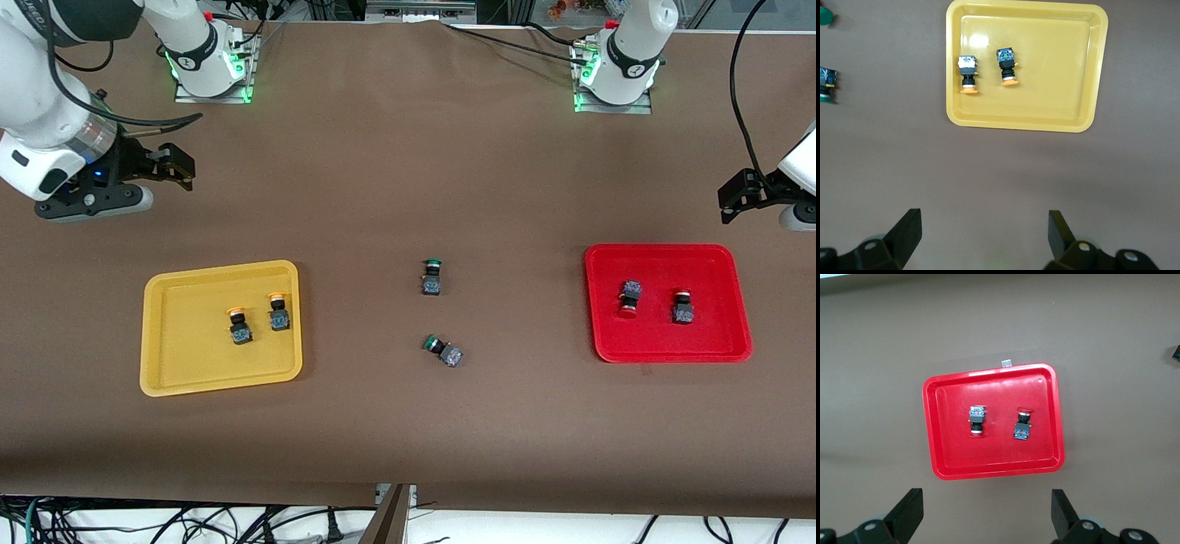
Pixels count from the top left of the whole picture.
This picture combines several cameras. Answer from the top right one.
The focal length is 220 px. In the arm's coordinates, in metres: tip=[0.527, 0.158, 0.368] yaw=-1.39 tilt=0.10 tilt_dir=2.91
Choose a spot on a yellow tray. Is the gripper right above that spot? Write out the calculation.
Yellow tray: pixel (1056, 67)
Spot straight below the gripper: (1001, 128)
Gap right in the image ≈ 0.127 m
Gap up in the image ≈ 0.139 m
Image right, in the arm's axes = (cos(yaw), sin(yaw)) = (cos(-1.39), sin(-1.39)) = (0.180, -0.984)
Image up, in the arm's axes = (-sin(yaw), cos(yaw)) = (0.984, 0.180)
Move = gap right × image right + gap up × image up = 0.127 × (0.180, -0.984) + 0.139 × (0.984, 0.180) = (0.160, -0.100) m
New position = tip + move = (0.527, 0.158) + (0.160, -0.100) = (0.687, 0.058) m
Distance to move = √(0.160² + (-0.100)²) = 0.189 m
Lined up (within 0.02 m)? 0.189 ≥ 0.02, so no
